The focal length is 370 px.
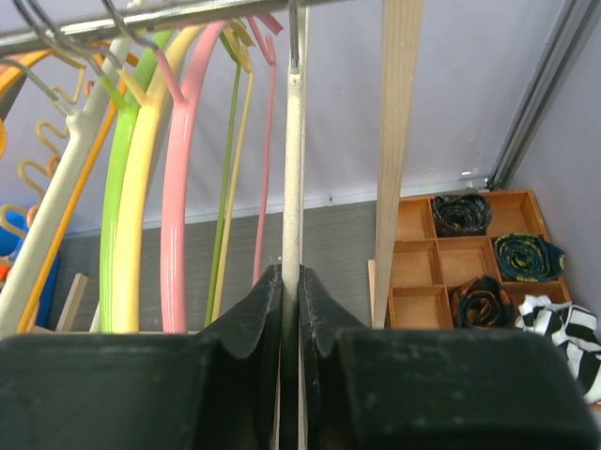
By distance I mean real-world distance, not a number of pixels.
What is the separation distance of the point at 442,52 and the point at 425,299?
0.379m

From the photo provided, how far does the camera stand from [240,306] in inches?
3.92

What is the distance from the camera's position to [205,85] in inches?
21.15

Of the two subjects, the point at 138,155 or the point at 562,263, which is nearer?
the point at 138,155

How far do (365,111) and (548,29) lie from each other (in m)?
0.256

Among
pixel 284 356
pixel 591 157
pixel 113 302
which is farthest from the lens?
pixel 591 157

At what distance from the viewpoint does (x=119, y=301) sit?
14.4 centimetres

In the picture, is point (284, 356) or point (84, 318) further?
point (84, 318)

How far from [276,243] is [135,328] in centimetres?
59.4

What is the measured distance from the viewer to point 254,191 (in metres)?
0.751

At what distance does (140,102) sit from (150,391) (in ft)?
0.591

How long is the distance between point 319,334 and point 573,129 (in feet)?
1.954

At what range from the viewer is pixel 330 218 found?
74.6 cm

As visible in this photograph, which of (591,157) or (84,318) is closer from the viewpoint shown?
(591,157)

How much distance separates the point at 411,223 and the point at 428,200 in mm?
54

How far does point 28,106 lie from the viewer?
0.556m

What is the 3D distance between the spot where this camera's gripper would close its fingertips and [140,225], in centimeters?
6.9

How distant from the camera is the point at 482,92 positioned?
0.564 meters

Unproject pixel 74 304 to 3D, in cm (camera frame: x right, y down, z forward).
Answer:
(-44.2, 15.0, 73.2)

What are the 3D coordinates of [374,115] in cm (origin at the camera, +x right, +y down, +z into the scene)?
(12.8, -18.4, 59.5)

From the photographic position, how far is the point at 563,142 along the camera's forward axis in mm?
532

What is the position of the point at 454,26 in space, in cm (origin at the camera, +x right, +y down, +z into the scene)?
(20.6, -26.1, 47.0)

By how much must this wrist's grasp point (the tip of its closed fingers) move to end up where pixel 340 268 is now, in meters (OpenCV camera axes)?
(0.086, 0.055, 0.536)

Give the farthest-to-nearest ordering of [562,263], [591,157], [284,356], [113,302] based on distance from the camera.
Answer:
1. [562,263]
2. [591,157]
3. [113,302]
4. [284,356]

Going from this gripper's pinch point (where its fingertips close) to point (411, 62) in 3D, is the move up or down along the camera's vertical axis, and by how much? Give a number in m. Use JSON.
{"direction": "up", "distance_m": 0.085}

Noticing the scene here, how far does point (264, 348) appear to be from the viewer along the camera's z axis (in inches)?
2.84

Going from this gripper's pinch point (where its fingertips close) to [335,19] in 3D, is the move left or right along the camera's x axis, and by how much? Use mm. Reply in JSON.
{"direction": "right", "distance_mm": 53}
